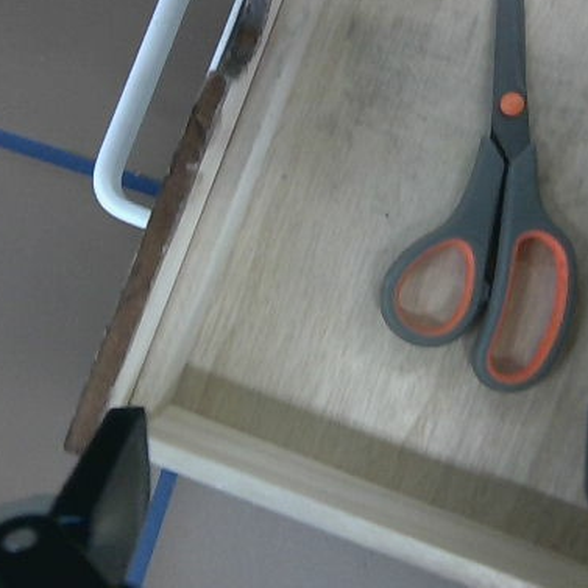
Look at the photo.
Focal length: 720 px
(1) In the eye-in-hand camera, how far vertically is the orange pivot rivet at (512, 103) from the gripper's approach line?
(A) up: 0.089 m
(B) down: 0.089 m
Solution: (A)
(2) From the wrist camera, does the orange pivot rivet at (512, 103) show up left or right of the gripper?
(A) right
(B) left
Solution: (A)
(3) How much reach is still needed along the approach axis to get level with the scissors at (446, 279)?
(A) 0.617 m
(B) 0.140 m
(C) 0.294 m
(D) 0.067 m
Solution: (B)
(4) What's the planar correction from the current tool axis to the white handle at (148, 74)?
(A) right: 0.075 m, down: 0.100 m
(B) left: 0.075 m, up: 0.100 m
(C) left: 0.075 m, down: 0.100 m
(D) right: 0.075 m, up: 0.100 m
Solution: (B)
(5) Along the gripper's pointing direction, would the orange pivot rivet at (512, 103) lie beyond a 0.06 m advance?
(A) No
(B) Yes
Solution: (B)
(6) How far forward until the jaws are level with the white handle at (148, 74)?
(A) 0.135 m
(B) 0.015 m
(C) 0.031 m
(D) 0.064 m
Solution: (A)
